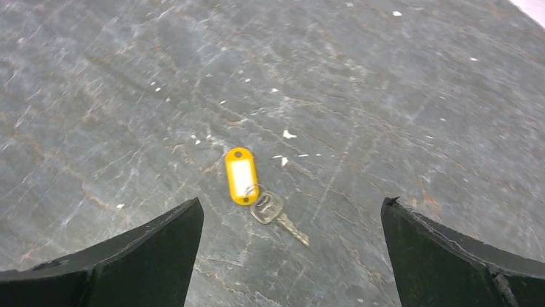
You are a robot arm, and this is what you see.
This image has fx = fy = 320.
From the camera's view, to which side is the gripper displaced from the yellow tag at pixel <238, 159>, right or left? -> Right.
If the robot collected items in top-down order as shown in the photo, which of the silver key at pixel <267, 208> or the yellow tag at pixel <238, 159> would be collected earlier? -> The yellow tag.
